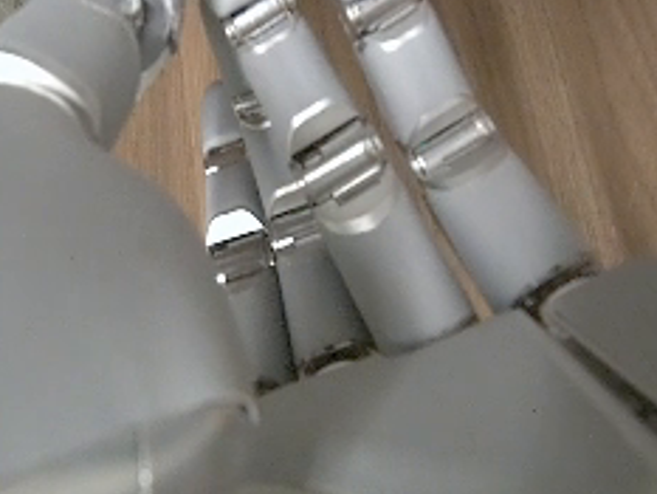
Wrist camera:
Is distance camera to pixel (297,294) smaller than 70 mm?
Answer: No.
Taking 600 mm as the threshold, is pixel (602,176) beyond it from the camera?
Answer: No.
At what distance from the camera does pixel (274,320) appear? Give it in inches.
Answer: ~4.5 in.
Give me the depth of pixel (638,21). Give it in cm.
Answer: ~28.0 cm.
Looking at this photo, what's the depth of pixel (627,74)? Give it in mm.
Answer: ~283 mm.
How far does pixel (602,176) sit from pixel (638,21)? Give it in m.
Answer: ~0.062 m.
